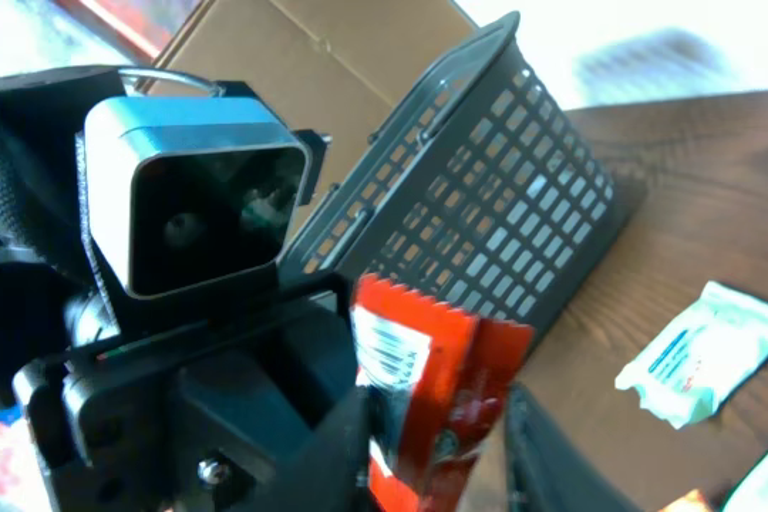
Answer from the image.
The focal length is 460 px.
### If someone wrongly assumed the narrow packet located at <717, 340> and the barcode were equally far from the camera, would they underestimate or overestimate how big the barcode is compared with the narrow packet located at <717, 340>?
overestimate

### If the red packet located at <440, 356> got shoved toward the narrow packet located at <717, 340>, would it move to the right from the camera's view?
yes

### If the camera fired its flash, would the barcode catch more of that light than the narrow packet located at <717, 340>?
yes

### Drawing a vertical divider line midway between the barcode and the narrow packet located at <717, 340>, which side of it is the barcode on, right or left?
left

